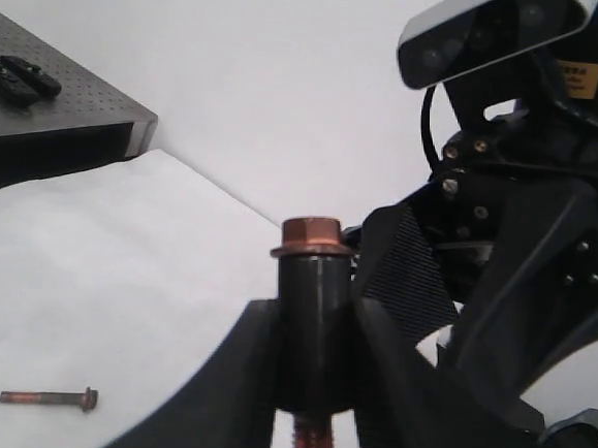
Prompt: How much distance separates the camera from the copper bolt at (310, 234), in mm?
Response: approximately 116 mm

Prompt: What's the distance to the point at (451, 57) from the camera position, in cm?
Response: approximately 17.2 cm

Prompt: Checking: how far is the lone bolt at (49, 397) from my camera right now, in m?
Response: approximately 0.420 m

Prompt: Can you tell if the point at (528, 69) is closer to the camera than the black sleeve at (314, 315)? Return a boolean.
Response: false

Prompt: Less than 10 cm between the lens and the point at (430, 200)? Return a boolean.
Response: false

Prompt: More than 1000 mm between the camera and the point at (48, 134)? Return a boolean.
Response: false

